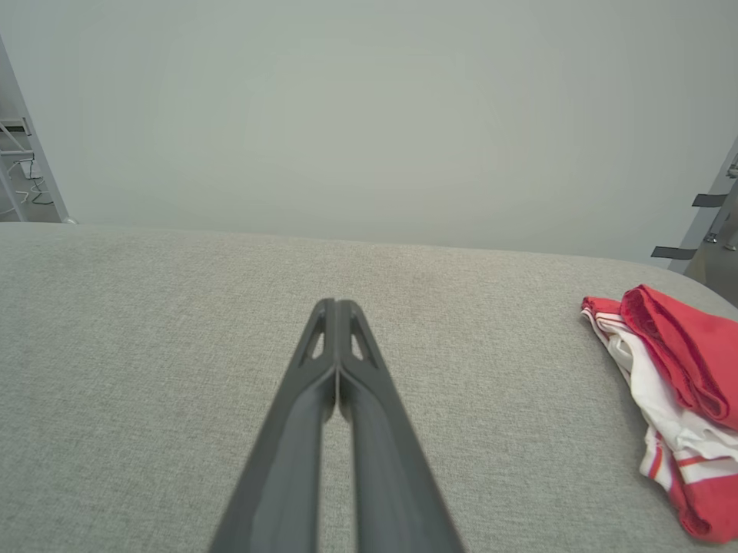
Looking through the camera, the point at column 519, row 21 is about 50.7 cm away.
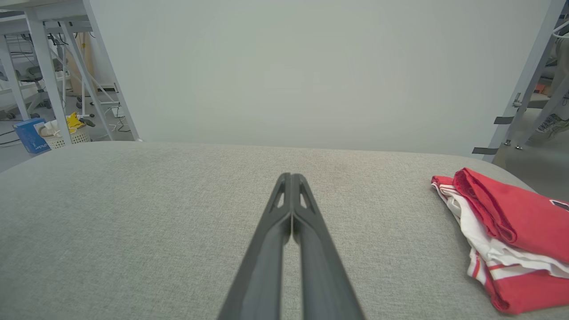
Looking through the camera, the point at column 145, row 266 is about 22.9 cm away.
